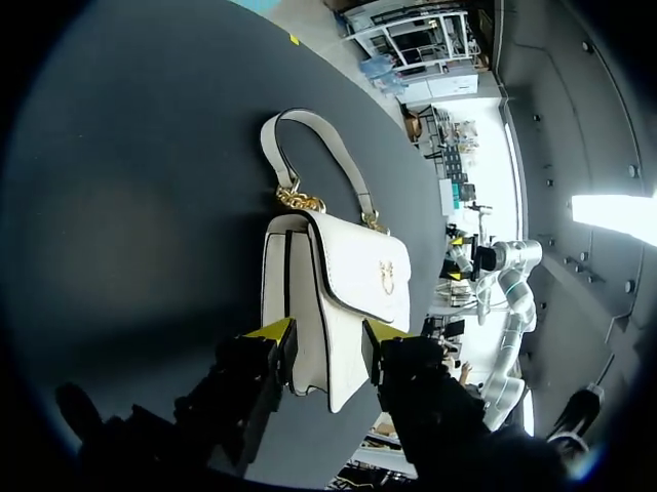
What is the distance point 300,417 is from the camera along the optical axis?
0.177 meters

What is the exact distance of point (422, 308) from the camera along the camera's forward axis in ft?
2.294

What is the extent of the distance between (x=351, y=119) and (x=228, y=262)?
273 millimetres

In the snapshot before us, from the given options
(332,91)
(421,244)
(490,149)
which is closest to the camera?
(332,91)

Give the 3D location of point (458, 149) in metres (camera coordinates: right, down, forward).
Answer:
(3.092, -2.256, 4.140)

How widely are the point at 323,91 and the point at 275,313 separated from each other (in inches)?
10.29

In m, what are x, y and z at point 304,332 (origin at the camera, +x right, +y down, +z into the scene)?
(-0.014, 0.053, 0.121)

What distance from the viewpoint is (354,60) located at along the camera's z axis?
2.360 m

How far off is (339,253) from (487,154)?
221.44 inches

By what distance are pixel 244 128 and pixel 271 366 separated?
0.517ft

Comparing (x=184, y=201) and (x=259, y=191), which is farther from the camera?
(x=259, y=191)

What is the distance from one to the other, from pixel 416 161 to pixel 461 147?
4.854 meters

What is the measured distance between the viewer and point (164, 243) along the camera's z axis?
3.80 inches

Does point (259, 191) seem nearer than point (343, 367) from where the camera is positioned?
No

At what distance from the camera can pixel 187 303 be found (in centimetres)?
10.6

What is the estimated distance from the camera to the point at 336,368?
11.1 cm

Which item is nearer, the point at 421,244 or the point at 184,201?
the point at 184,201

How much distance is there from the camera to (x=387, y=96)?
10.893 ft

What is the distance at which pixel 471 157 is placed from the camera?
13.197ft

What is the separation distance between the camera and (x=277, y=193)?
0.545ft

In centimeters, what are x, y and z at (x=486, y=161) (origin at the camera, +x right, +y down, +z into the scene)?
(370.3, -193.8, 384.0)

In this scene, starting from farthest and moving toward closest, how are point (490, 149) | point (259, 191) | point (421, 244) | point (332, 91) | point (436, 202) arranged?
1. point (490, 149)
2. point (436, 202)
3. point (421, 244)
4. point (332, 91)
5. point (259, 191)

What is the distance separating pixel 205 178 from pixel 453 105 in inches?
225.55
